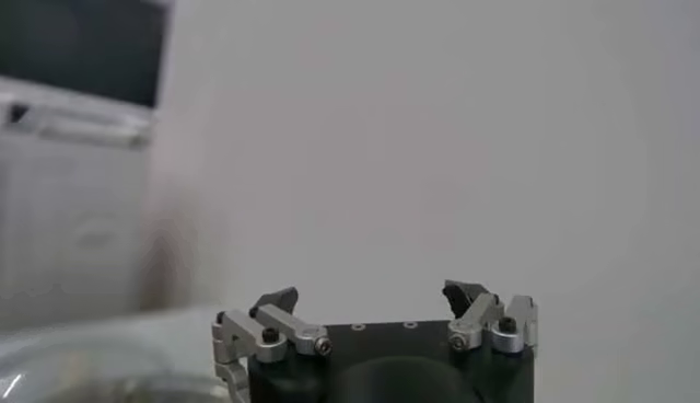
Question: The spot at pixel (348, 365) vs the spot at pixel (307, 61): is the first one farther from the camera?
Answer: No.

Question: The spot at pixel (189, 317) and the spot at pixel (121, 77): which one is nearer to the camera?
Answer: The spot at pixel (189, 317).

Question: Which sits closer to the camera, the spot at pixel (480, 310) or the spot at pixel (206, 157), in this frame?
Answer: The spot at pixel (480, 310).

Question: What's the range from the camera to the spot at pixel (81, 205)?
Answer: Roughly 38.4 inches.

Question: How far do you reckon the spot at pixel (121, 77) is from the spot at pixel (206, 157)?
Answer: Roughly 24.8 inches.

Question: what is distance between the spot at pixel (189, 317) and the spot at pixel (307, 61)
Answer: Roughly 24.6 inches.

